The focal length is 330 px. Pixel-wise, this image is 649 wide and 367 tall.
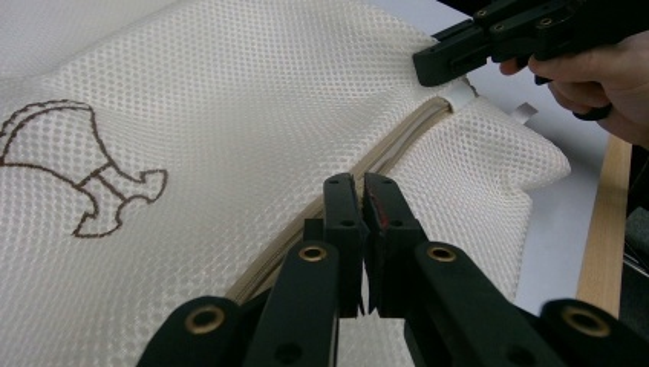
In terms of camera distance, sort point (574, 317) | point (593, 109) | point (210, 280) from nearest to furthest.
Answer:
point (574, 317) < point (210, 280) < point (593, 109)

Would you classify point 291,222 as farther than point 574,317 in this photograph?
Yes

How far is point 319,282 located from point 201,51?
0.191 meters

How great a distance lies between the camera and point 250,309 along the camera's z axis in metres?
0.066

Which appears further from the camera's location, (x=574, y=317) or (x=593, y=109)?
(x=593, y=109)

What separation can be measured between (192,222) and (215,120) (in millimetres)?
75

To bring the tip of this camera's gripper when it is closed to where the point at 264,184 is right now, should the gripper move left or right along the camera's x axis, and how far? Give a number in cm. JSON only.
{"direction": "left", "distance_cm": 3.8}

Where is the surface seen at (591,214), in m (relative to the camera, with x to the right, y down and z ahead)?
(0.223, 0.026, 0.274)

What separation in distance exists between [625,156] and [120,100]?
1.457 ft

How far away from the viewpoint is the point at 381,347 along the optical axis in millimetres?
112

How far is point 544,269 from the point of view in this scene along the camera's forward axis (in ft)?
0.751

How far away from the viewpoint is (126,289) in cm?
11.4

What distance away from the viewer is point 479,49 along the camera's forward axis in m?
0.197

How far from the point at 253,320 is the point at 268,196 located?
0.083 metres

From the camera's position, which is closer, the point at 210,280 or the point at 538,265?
the point at 210,280

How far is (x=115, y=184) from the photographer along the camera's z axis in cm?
16.2

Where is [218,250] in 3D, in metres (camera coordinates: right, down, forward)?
(-0.039, 0.025, 0.122)

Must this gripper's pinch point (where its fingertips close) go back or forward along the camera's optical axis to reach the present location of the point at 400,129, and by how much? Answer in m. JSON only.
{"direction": "forward", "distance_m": 0.065}

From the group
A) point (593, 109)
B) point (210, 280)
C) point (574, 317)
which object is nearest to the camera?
point (574, 317)

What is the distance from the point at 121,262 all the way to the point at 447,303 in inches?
4.91

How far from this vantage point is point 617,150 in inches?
13.13

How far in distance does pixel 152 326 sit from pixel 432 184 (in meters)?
0.136

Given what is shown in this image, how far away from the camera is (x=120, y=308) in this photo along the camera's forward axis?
0.107 m

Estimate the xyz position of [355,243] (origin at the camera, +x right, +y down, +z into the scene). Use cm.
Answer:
(0.7, 1.4, 7.7)

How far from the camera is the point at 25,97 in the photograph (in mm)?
157

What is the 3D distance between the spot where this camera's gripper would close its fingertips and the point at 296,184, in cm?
4.0

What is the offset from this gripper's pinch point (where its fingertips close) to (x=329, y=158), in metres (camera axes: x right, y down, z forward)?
(-0.007, -0.020, 0.046)
